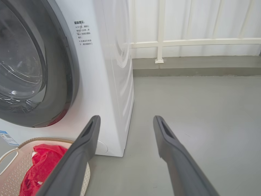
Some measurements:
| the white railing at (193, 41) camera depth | 119.6cm. |
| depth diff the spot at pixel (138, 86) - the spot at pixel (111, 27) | 75.2cm. |
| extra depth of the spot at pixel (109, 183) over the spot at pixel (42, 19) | 23.3cm. |
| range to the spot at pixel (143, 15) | 121.4cm. |
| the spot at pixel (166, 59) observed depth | 138.9cm. |
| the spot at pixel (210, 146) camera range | 60.6cm. |
